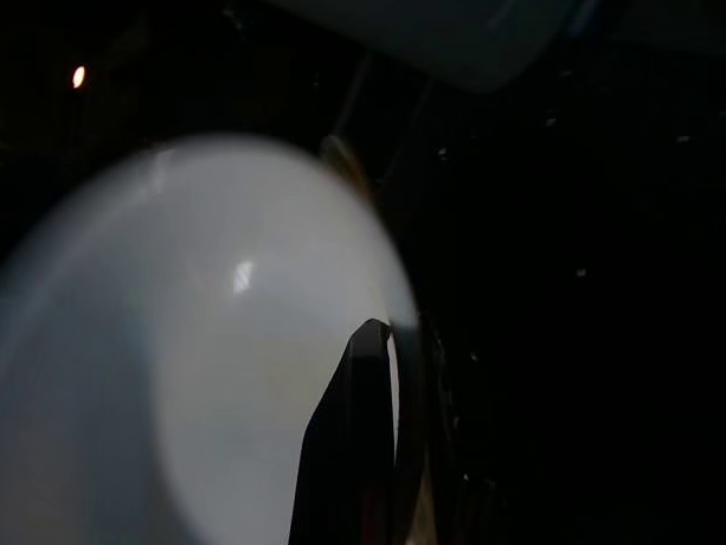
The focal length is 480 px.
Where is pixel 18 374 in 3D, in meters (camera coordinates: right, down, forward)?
(-0.118, 0.035, 0.166)

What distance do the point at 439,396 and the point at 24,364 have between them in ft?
0.51

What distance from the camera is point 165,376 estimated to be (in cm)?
17.0

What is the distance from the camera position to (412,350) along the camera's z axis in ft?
0.30

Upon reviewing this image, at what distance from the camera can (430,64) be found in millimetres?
256

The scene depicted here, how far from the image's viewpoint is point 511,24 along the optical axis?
0.788 ft

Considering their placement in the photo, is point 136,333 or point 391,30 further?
point 391,30

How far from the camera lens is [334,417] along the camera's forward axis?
0.257 feet

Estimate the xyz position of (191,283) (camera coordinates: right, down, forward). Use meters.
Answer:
(-0.060, 0.004, 0.169)

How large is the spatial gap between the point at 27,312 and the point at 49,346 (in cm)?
1.4

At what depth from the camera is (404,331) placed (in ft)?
0.32

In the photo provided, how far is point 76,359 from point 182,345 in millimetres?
39

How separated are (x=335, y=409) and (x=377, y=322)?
0.86 inches

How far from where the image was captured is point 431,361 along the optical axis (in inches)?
3.49

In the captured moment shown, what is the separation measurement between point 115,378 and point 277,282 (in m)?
0.07

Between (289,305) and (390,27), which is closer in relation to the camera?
(289,305)

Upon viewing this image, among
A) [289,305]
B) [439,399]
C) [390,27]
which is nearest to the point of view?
[439,399]

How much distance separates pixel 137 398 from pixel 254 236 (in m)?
0.07

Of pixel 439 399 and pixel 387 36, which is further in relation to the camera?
pixel 387 36

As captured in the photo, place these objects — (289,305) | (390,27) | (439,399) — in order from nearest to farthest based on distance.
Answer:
1. (439,399)
2. (289,305)
3. (390,27)

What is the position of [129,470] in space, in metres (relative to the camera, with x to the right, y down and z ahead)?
(-0.078, 0.066, 0.162)

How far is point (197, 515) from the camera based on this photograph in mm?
153

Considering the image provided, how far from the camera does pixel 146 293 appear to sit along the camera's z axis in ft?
0.57
